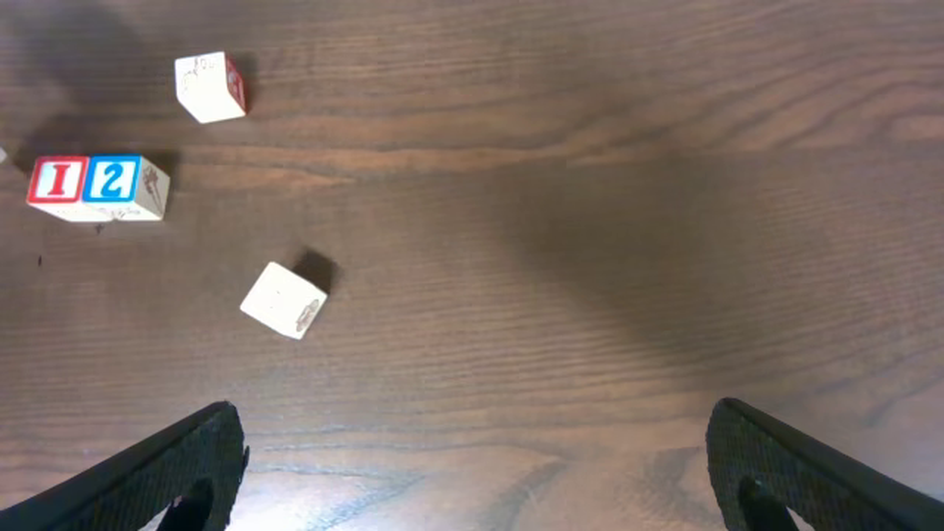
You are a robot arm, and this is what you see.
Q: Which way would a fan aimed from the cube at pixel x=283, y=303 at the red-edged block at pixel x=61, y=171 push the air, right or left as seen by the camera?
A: Left
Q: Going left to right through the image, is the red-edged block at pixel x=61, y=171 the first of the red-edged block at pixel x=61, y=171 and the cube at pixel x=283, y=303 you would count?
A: Yes
